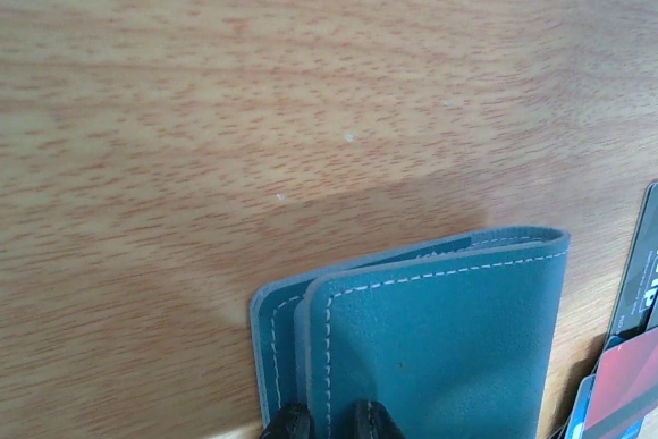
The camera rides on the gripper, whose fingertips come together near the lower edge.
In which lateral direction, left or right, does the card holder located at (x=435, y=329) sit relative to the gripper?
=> right
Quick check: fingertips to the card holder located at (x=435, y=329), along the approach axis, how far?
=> 0.9 cm
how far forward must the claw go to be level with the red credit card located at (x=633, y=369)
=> 9.1 cm
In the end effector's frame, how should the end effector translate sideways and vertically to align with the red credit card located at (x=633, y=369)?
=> right by 13.7 cm and down by 5.6 cm
